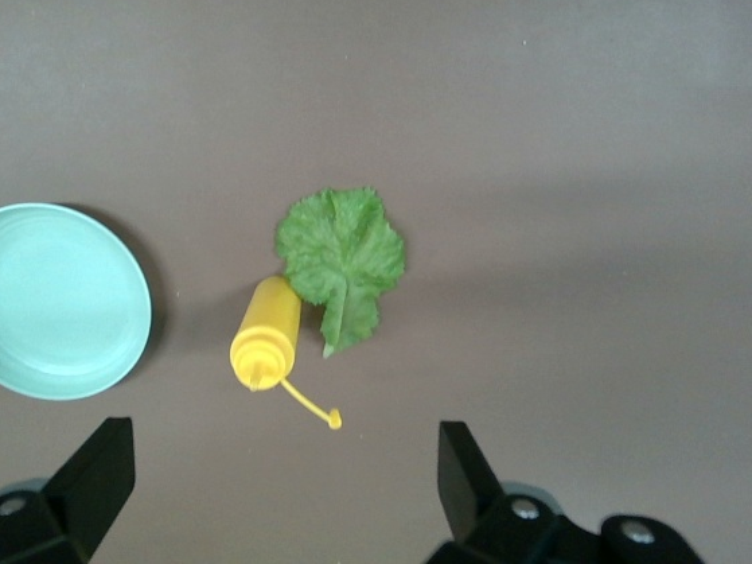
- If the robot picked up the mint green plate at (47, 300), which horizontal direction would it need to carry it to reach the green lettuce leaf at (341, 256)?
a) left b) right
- b)
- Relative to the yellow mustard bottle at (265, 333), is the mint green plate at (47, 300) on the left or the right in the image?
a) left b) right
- a)
